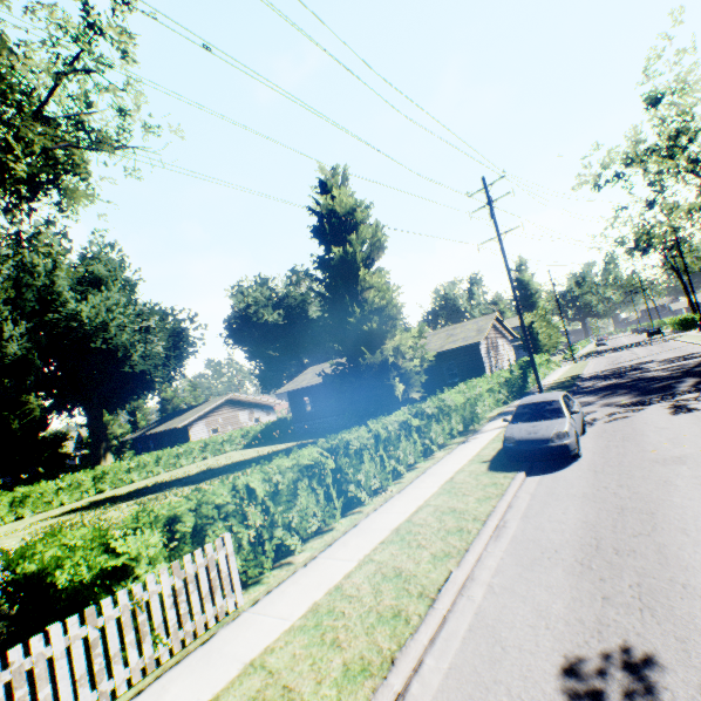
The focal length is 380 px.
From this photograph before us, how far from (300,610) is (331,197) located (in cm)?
2890

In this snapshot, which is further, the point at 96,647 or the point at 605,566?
the point at 605,566

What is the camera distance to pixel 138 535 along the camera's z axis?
575cm

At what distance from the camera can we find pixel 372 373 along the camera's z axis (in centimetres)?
2633

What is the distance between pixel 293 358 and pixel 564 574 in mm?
55899

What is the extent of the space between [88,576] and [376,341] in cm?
2366

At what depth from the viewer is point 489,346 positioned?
29.3 metres

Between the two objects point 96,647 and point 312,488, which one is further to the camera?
point 312,488

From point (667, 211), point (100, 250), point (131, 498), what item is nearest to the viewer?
point (131, 498)

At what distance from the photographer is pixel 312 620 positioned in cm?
551

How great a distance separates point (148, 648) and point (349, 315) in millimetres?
24518

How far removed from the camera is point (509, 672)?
3920 millimetres

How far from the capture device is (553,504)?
7738 millimetres

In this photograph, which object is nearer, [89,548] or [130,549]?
[130,549]

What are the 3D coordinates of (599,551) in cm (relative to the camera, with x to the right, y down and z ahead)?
(386, 312, 568)

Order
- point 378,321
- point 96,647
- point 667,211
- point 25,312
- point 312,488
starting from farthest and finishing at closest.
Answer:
point 25,312 > point 667,211 > point 378,321 > point 312,488 > point 96,647

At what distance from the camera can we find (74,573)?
17.5 ft

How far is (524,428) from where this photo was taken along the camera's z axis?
10.9m

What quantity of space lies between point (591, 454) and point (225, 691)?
1022 centimetres

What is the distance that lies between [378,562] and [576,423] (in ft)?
25.1

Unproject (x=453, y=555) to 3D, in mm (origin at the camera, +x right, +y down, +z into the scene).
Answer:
(1789, 3563, 6436)

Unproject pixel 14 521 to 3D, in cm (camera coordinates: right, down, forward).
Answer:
(-2129, 1084, 2404)

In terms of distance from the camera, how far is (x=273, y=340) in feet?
170
